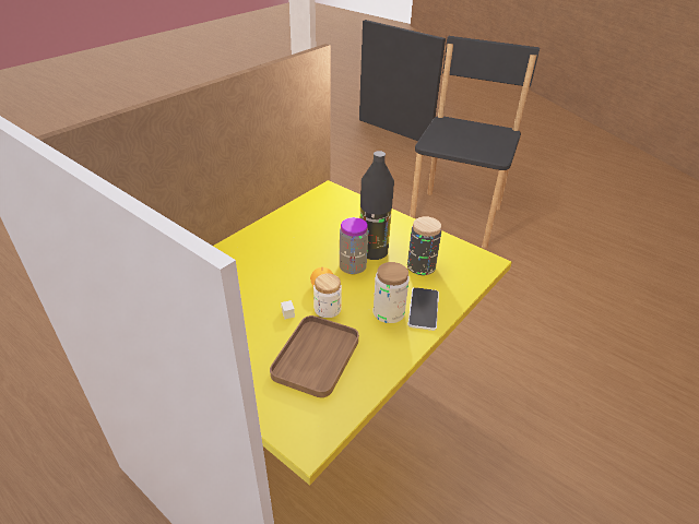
From where this photo was taken, how far away is the bottle at (x=377, y=205)? Roughly is fine.

Estimated at 1.4 meters.

Tell me the distance between the camera and the jar at (x=353, y=246). Roughly is fine.

Close to 1.4 meters.

Report the depth value at the tray at (x=315, y=356). Roughly is fine.

I'd estimate 1.2 meters.

What is the distance between the camera and the point at (x=438, y=224)? Roughly is fine.

Roughly 1.4 meters.

The point at (x=292, y=377) from the jar at (x=353, y=246), distance? Roughly is fine.

approx 0.4 meters

What distance separates the point at (x=137, y=143) from the camera? Roughly is fine.

Roughly 1.2 meters from the viewpoint.

